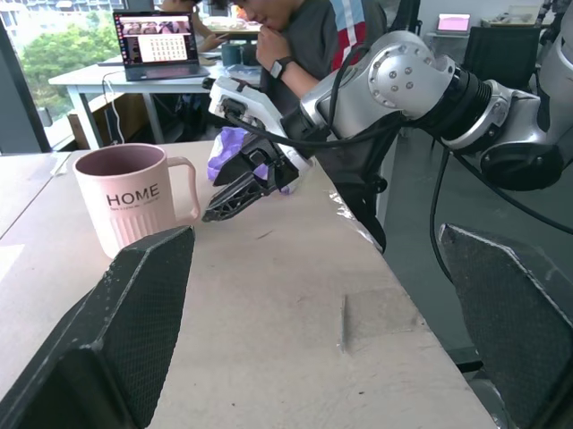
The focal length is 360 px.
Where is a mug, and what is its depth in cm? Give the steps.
Pixel: (134, 201)
Opposite edges: (88, 210), (194, 169)
Size in pixels = √((194 - 88)² + (210 - 169)²) = 114 px
Real size ≈ 10.5 cm
Distance from the camera = focal length × real size / size in pixels = 360 × 10.5 / 114 = 33.2 cm
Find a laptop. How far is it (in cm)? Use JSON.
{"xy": [161, 40], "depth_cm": 111.6}
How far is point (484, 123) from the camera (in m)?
0.306
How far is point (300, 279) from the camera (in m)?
0.324
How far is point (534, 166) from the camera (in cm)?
29.5
